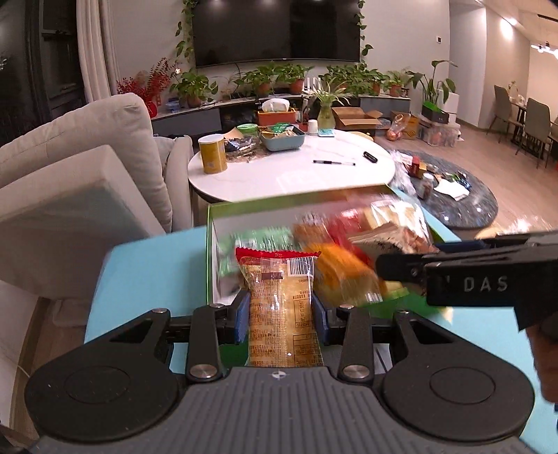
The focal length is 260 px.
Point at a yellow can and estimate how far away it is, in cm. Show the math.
Position in the image: (213, 154)
Opposite edges: (200, 156), (225, 152)
Apparent span = sqrt((225 - 200)**2 + (156 - 152)**2) = 25 px
Actual span ~ 8.0 cm
Depth = focal length * actual span / apparent span = 260 * 8.0 / 25 = 83.2 cm
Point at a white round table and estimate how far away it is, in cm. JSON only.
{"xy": [289, 171], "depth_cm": 79.8}
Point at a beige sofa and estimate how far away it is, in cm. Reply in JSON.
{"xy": [70, 182], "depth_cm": 27.8}
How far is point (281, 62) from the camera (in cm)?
198.7
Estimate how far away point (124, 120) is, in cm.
35.3
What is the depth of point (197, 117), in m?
1.943
